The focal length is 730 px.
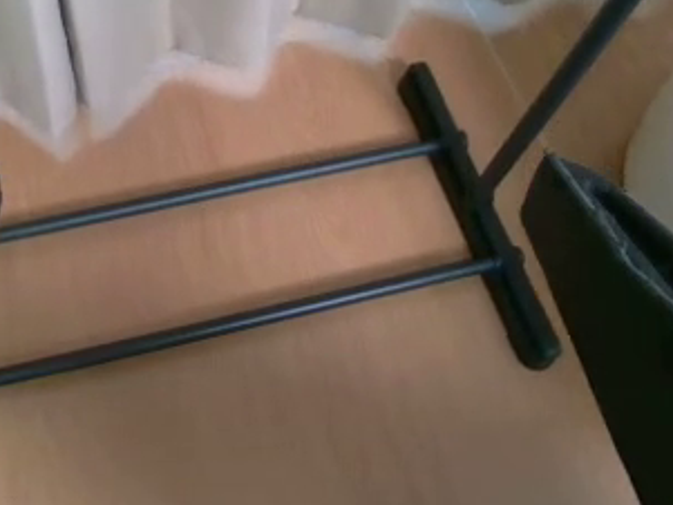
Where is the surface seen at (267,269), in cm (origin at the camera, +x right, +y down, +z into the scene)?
(-8.4, 1.9, 85.7)

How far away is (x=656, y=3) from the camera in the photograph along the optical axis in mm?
1162

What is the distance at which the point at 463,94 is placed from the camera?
1.026m

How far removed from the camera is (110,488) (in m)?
0.719

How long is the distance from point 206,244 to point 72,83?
0.812ft

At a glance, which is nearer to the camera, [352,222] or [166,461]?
[166,461]

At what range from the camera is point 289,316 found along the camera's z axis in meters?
0.826

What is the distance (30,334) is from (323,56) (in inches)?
21.29

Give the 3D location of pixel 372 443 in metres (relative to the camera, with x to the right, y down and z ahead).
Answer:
(0.033, 0.200, 0.791)

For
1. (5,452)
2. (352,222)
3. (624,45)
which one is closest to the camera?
(5,452)

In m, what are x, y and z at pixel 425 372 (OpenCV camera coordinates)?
(0.093, 0.131, 0.838)

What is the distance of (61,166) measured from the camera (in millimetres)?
865

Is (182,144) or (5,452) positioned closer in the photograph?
(5,452)

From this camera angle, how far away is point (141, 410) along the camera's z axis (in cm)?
76.0

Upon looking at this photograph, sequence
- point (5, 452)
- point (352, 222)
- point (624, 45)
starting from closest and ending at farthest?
point (5, 452), point (352, 222), point (624, 45)

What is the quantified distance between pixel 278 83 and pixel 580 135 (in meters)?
0.405

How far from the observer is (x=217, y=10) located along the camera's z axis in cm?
83.5

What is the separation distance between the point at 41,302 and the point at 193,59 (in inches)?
14.74

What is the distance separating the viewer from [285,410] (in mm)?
790

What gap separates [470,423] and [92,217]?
479 mm

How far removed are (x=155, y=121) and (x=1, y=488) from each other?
478mm

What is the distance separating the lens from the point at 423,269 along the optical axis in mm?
895

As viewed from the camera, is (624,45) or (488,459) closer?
(488,459)
